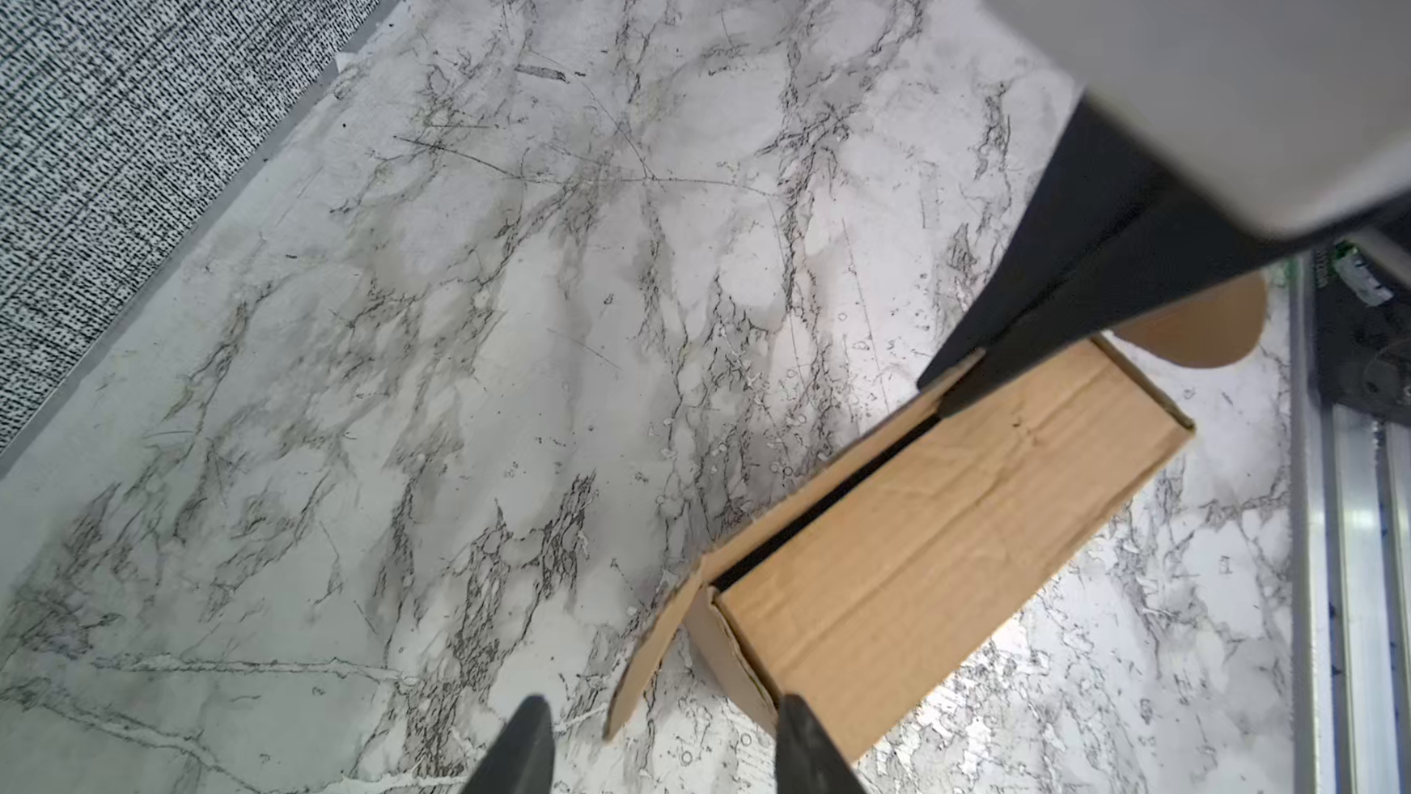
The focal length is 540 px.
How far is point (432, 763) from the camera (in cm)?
26.1
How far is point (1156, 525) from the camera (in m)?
0.304
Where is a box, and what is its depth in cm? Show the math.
Pixel: (844, 601)
Endpoints: (808, 481), (968, 655)
Span in the image = sqrt((968 - 808)**2 + (655 - 481)**2) = 236 px
Physical span ~ 5.8 cm
Distance = focal length * physical span / span in the image = 540 * 5.8 / 236 = 13.3 cm
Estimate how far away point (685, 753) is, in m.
0.264
